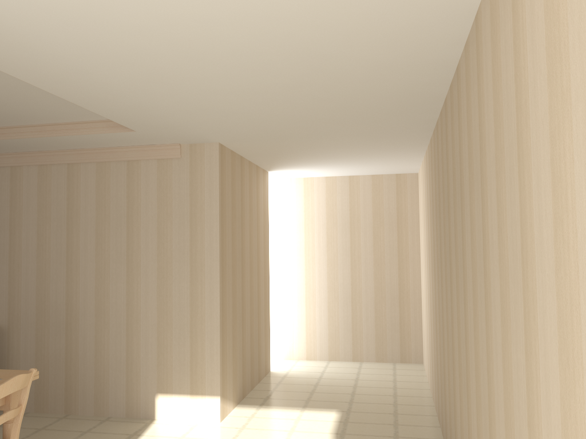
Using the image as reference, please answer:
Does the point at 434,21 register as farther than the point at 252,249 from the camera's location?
No

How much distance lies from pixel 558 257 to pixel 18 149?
492 centimetres

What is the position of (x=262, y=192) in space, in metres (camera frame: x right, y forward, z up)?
(-0.37, 6.13, 0.33)

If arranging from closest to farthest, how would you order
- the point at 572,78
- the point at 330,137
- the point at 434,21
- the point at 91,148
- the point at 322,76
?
the point at 572,78 → the point at 434,21 → the point at 322,76 → the point at 330,137 → the point at 91,148

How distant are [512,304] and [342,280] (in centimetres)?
527

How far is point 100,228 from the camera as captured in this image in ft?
15.7

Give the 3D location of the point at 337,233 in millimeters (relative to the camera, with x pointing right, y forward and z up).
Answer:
(601, 6881, -190)

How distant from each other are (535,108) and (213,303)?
366 cm

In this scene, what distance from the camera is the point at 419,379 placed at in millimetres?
5840

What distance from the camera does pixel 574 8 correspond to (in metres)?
1.01

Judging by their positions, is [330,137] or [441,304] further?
[330,137]

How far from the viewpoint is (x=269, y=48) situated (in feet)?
8.05

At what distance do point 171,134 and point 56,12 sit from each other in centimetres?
220

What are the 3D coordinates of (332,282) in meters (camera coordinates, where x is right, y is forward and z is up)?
(0.53, 6.86, -0.85)

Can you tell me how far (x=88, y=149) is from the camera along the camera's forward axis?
4.80 metres

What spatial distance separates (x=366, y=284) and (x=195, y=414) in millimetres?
3047

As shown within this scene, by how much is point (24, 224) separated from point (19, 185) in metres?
0.39

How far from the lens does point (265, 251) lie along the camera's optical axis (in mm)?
6198

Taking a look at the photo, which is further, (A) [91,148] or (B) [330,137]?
(A) [91,148]

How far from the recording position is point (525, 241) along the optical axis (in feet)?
4.65

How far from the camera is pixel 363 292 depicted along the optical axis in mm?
6775

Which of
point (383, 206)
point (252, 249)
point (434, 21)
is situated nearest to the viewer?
point (434, 21)

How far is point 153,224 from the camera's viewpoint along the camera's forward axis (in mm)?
4684
